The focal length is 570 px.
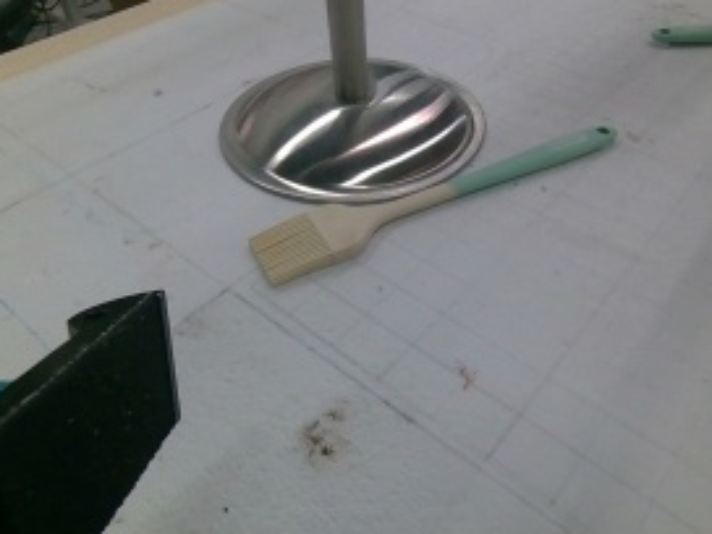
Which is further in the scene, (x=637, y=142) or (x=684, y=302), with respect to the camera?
(x=637, y=142)

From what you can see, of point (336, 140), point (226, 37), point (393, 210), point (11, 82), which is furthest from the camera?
point (226, 37)

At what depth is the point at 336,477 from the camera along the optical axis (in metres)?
0.180

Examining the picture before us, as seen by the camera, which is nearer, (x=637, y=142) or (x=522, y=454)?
(x=522, y=454)

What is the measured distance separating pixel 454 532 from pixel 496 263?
11.7 cm

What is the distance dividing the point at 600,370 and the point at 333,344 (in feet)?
0.328

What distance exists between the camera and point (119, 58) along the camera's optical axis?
0.398m

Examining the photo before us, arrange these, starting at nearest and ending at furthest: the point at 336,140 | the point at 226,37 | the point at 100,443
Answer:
the point at 100,443
the point at 336,140
the point at 226,37

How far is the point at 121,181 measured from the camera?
0.976 ft

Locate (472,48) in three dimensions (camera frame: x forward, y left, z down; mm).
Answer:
(388, -80, -149)

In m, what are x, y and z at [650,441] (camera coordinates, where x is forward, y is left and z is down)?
(0.182, -0.099, 0.058)

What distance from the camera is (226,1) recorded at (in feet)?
1.523

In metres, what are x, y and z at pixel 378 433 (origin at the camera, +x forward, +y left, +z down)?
(0.191, -0.008, 0.056)

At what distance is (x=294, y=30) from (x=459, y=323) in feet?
0.951

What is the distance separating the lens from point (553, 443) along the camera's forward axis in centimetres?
18.4

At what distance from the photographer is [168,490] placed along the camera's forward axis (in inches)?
7.11

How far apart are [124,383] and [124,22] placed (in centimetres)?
44.6

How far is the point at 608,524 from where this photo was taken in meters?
0.164

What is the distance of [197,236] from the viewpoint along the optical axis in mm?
265

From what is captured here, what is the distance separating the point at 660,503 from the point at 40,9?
2.360m

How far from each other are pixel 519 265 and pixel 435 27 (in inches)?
9.62

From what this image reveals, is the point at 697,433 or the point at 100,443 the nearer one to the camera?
the point at 100,443

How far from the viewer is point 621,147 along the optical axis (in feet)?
0.982
